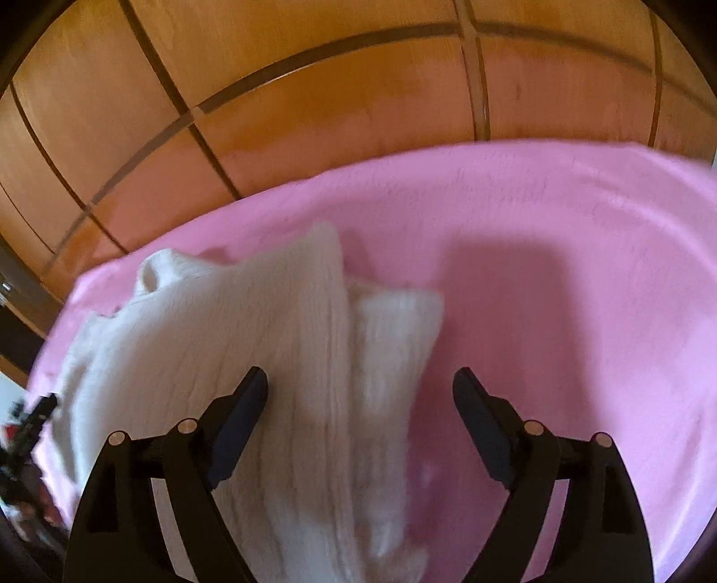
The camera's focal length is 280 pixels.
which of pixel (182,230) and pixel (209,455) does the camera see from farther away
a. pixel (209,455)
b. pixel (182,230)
b
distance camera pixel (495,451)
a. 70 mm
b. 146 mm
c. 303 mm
a
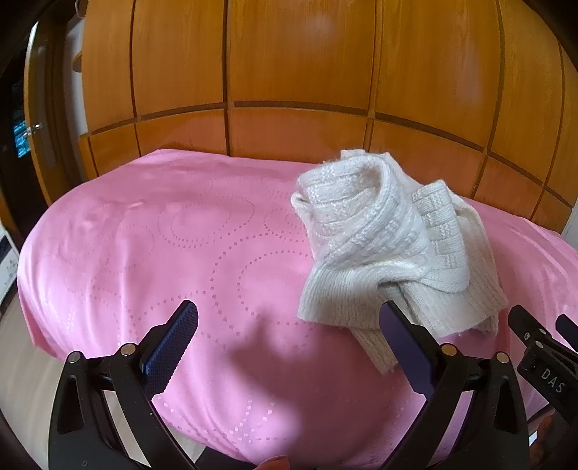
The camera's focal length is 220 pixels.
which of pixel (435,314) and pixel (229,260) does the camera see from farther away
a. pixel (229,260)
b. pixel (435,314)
a
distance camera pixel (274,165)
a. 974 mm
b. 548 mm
b
